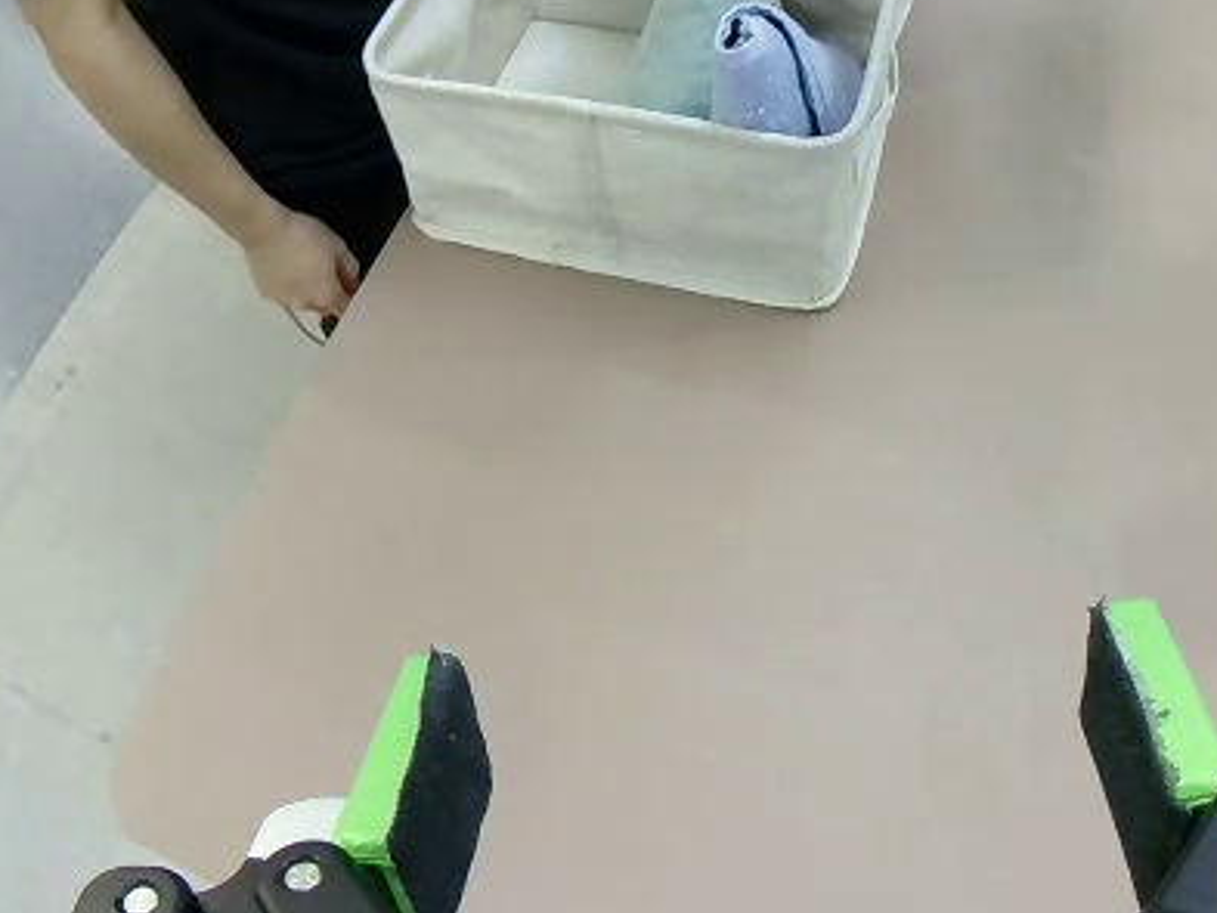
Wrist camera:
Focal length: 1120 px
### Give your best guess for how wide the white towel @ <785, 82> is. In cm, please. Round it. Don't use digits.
six centimetres

